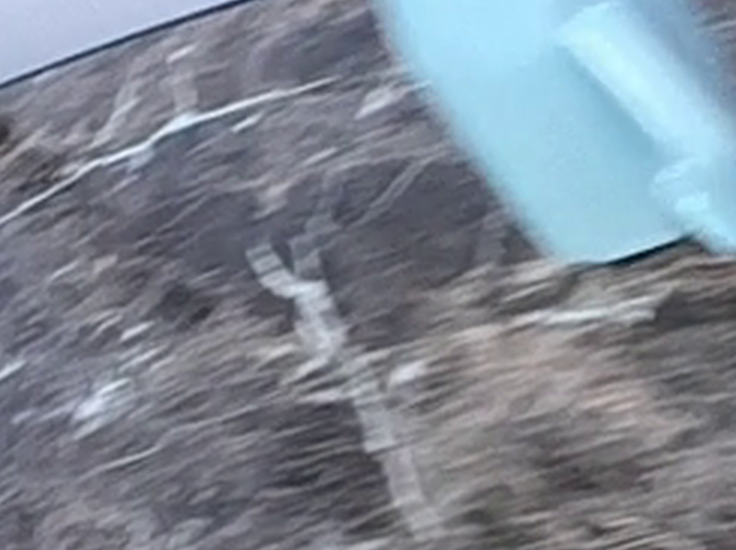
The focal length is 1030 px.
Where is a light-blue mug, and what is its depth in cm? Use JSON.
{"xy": [539, 13], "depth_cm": 23.5}
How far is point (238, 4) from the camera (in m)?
0.55
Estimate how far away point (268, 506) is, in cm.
33.2
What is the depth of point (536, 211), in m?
0.30
